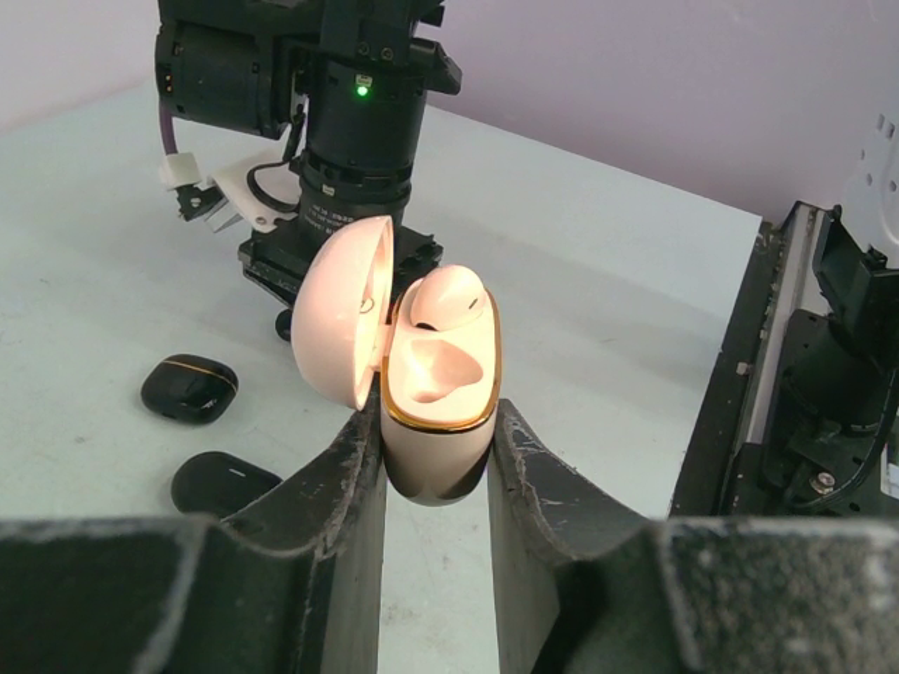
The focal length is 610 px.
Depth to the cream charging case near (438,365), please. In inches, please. I'd estimate 4.7 inches.
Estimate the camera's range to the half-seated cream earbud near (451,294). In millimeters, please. Depth: 126 millimeters.
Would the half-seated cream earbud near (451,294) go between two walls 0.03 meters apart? Yes.
